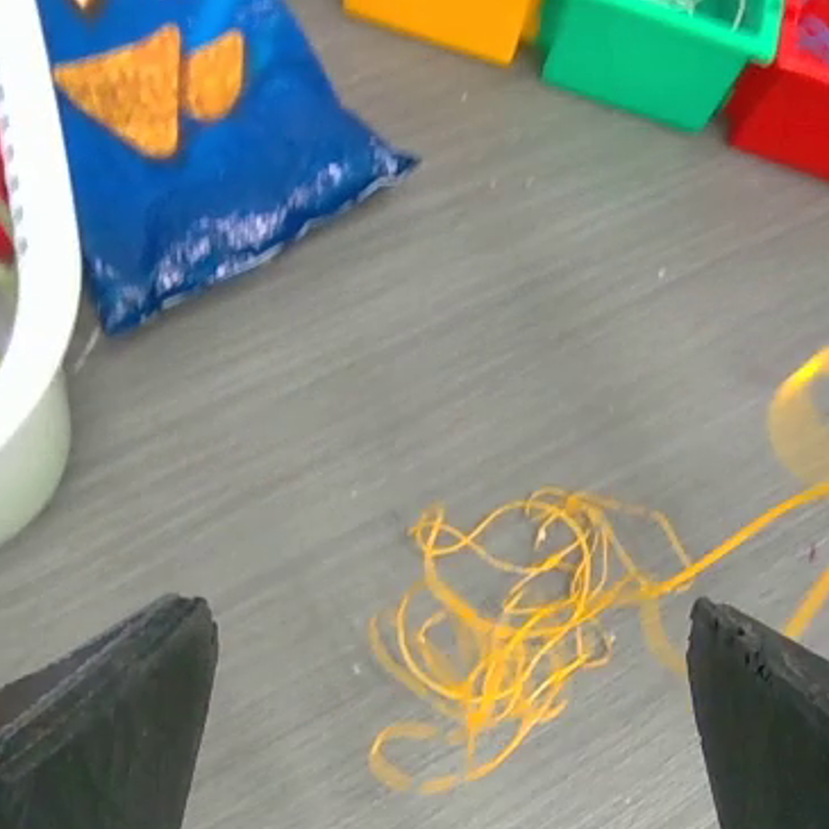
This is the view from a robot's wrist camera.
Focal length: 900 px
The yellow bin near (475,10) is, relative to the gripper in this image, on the right.
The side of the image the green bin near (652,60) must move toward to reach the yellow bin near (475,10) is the left.
